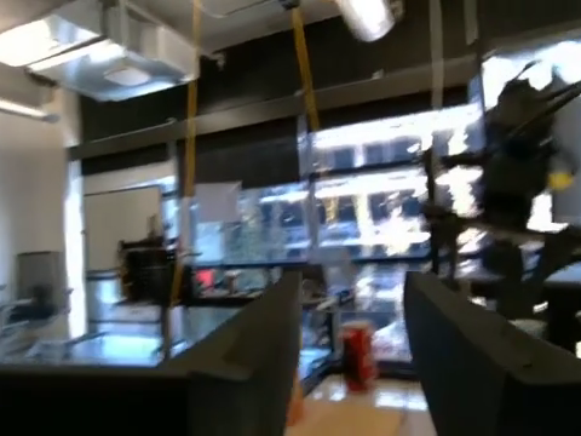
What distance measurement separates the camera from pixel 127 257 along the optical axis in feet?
8.647

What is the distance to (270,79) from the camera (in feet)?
11.675

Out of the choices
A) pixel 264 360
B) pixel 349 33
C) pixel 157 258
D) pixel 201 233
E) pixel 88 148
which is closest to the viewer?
pixel 264 360

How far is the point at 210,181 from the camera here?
3.835 m

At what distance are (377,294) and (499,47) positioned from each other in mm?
2109

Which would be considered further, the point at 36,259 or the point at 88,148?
the point at 88,148

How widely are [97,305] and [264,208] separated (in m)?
2.093

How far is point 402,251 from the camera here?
125.35 inches

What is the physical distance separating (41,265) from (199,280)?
2.384m

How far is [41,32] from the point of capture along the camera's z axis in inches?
119.03

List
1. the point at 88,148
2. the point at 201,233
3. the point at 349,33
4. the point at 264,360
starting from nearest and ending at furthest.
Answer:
the point at 264,360, the point at 349,33, the point at 201,233, the point at 88,148

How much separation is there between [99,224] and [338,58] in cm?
277.4

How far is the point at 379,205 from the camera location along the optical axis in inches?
128.36

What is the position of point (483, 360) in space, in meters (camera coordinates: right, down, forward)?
(0.031, 0.023, 0.061)

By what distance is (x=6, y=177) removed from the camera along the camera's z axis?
12.562 feet

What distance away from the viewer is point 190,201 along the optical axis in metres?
3.857

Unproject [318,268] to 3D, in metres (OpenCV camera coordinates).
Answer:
(0.189, 0.331, 2.575)

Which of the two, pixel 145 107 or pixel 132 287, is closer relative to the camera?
pixel 132 287

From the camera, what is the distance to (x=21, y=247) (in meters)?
3.907

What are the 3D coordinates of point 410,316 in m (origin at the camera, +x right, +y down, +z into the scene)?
(0.030, 0.024, 0.095)

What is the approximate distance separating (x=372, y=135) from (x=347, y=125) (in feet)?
0.754

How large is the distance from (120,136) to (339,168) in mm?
2426
